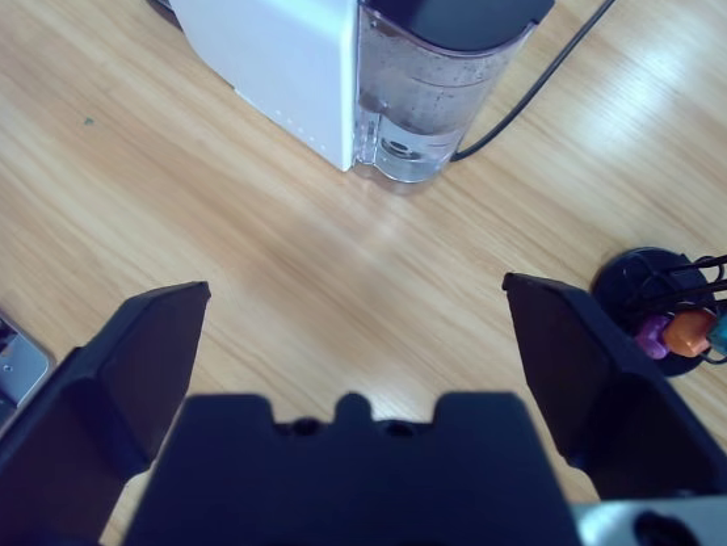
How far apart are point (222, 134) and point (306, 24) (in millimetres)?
166

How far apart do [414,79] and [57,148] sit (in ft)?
1.058

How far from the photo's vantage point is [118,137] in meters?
0.347

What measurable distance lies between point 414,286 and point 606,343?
25.3cm

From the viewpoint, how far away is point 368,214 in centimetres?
34.2

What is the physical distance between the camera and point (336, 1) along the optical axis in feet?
0.633

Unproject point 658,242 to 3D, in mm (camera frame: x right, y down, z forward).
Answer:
(260, -27, 348)

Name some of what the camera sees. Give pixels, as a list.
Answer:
- black cable [549,68]

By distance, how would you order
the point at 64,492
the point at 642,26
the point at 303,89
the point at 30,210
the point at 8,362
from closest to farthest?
the point at 64,492 → the point at 303,89 → the point at 8,362 → the point at 30,210 → the point at 642,26

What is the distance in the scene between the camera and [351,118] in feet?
0.890

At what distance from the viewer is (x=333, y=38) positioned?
210 mm

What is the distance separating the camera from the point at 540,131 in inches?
14.35

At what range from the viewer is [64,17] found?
370 millimetres

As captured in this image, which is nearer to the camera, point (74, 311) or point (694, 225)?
point (74, 311)

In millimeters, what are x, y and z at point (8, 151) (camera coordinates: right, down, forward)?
(-311, -106, 340)

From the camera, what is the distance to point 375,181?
348 mm

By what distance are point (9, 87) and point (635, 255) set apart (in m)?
0.569

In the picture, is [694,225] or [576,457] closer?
[576,457]
